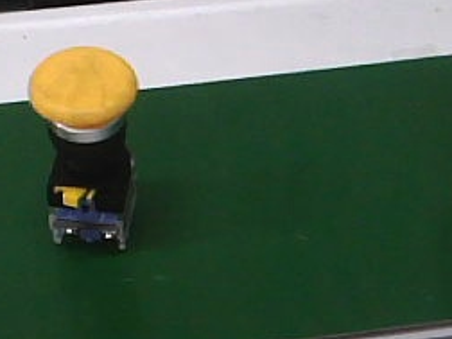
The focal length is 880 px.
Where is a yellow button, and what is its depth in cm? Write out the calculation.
Location: (85, 86)
Edge pixels: (29, 87), (137, 87)
Span in the image = 137 - 29 = 108 px
Physical span ≈ 3.7 cm
Distance = focal length · physical span / span in the image = 880 · 3.7 / 108 = 30.1 cm
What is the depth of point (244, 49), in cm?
53.7
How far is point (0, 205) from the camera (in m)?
0.37
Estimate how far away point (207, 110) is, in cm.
40.3
